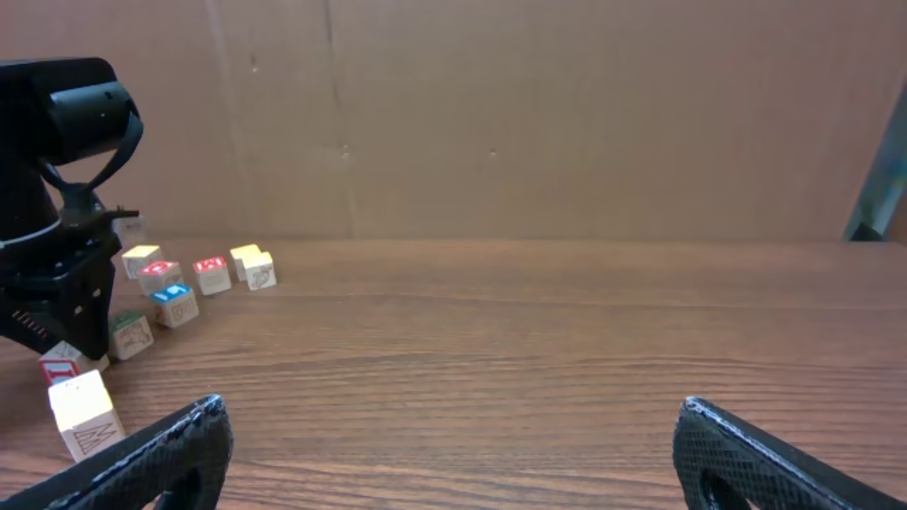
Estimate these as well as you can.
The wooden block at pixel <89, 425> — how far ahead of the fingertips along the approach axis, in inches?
Around 6.1in
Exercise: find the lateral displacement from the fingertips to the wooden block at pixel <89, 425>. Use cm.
24.1cm left
